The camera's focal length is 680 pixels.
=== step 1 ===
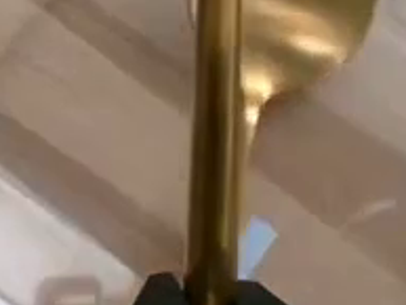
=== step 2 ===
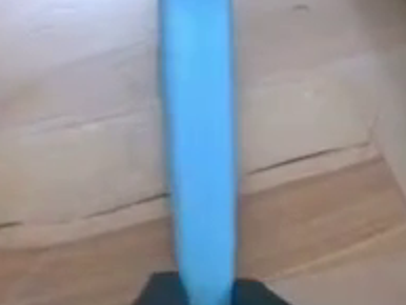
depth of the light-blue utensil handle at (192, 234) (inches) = 4
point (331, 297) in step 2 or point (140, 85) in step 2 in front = point (331, 297) in step 2
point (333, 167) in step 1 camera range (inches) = 8
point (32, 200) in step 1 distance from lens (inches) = 8
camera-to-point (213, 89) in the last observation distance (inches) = 5
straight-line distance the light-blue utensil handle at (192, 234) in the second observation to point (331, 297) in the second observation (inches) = 1
